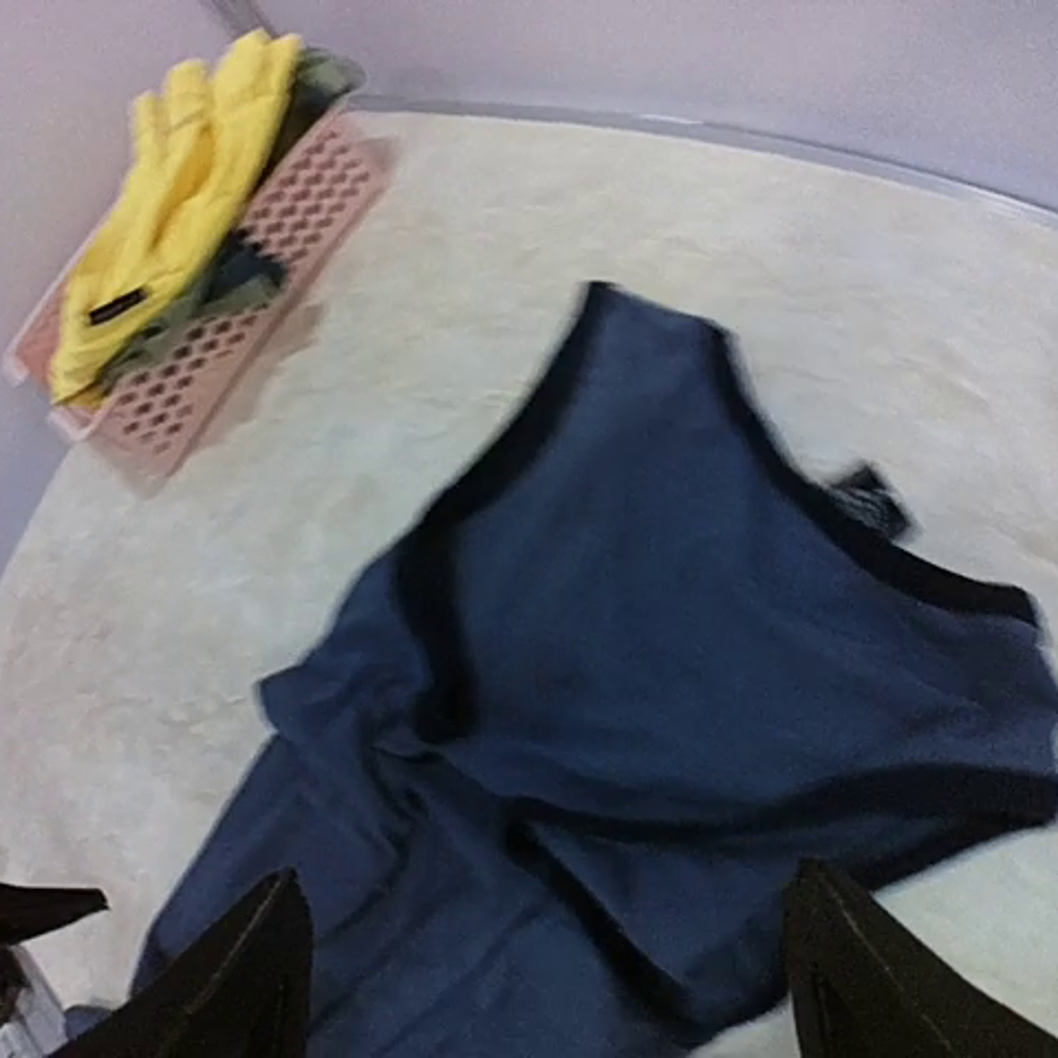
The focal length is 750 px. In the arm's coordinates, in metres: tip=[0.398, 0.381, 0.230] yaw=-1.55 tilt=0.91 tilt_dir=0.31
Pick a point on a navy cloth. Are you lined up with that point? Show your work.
Navy cloth: at (635, 677)
Where the gripper would land if it went straight down: (729, 860)
Error right in the picture ≈ -0.037 m
Error up in the picture ≈ 0.081 m
Picture right, in the arm's axes = (cos(yaw), sin(yaw)) = (cos(-1.55), sin(-1.55)) = (0.021, -1.000)
Picture up, in the arm's axes = (-sin(yaw), cos(yaw)) = (1.000, 0.021)
Move = error right × picture right + error up × picture up = -0.037 × (0.021, -1.000) + 0.081 × (1.000, 0.021) = (0.080, 0.039) m
New position = tip + move = (0.398, 0.381) + (0.080, 0.039) = (0.478, 0.420) m
Distance to move = √(0.080² + 0.039²) = 0.089 m
Lined up (within 0.02 m)? 0.089 ≥ 0.02, so no
